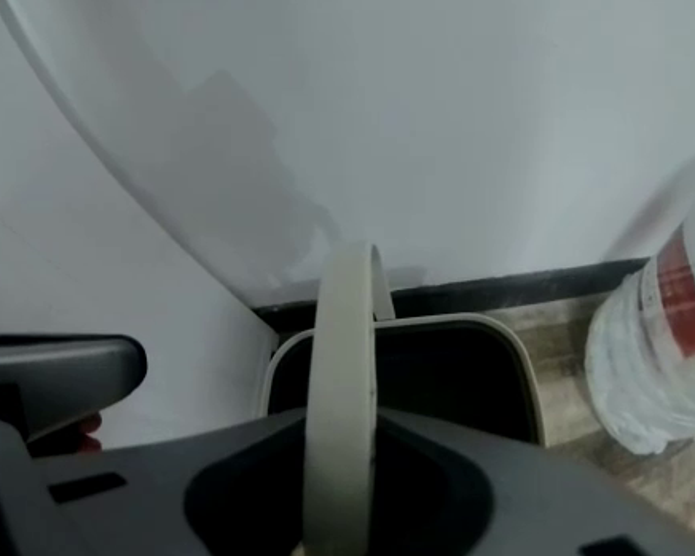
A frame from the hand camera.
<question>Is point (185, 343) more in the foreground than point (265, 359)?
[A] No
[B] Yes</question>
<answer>B</answer>
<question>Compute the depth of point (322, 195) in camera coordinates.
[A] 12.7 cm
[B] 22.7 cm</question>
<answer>B</answer>
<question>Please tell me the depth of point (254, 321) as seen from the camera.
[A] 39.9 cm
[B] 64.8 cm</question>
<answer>A</answer>
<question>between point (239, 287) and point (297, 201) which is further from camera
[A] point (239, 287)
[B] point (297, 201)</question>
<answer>A</answer>
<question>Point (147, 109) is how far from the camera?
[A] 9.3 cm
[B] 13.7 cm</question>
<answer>B</answer>
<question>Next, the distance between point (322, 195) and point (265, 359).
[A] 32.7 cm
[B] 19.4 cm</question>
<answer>A</answer>
